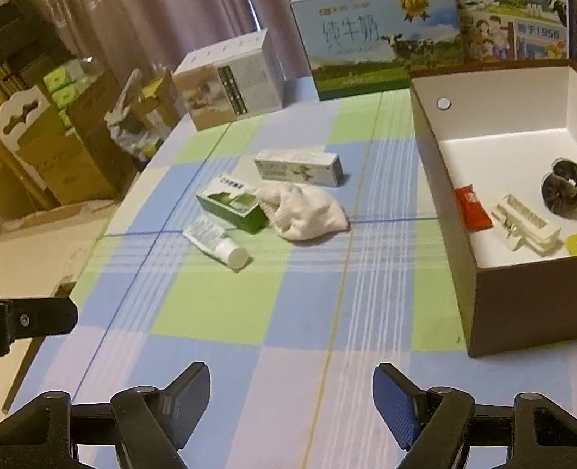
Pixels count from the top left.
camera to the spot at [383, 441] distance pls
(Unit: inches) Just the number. 11.3
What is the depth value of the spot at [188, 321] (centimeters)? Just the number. 44.5
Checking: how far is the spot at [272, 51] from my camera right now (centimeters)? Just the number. 72.7
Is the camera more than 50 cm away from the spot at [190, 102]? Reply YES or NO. YES
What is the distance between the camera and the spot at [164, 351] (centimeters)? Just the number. 42.2
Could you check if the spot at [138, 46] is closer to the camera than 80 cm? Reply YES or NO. NO
